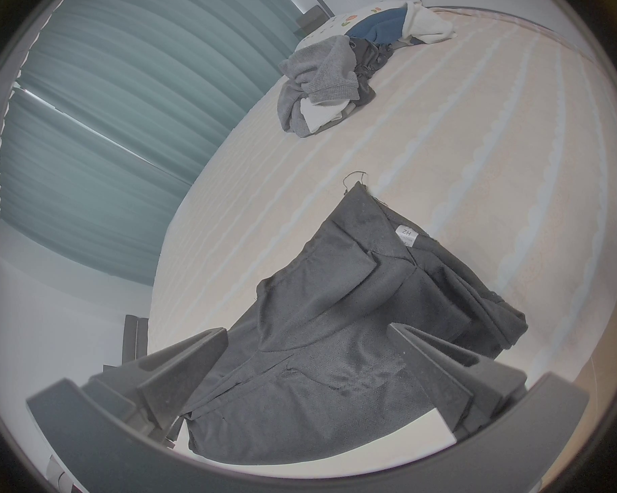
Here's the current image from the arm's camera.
does the camera sit more than 1 m from the surface at (207, 255)
A) No B) Yes
Answer: A)
Which has the larger depth value, the surface at (454, 315) or the surface at (364, 178)?
A) the surface at (364, 178) B) the surface at (454, 315)
Answer: A)
what depth is the surface at (182, 227) at
A) 0.77 m B) 0.33 m C) 0.50 m D) 0.21 m
Answer: A)
So how far away from us is the surface at (430, 152) in this picture?
A) 0.04 m B) 0.08 m C) 0.16 m D) 0.31 m
Answer: C)
From this vantage point, how far off is the surface at (180, 301)?
A) 0.45 m B) 0.24 m
Answer: A)
How far apart, point to point, are the surface at (454, 315) and the surface at (364, 178)?
A) 0.17 m B) 0.25 m
Answer: A)
What is the distance between the camera and the surface at (310, 135)?
A) 0.20 m B) 0.32 m C) 0.51 m
Answer: B)
